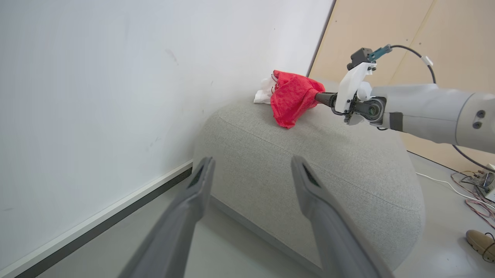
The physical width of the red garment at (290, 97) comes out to 11.0 centimeters.
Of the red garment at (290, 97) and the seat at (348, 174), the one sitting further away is the red garment.
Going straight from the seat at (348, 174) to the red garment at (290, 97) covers 21.1 centimeters.
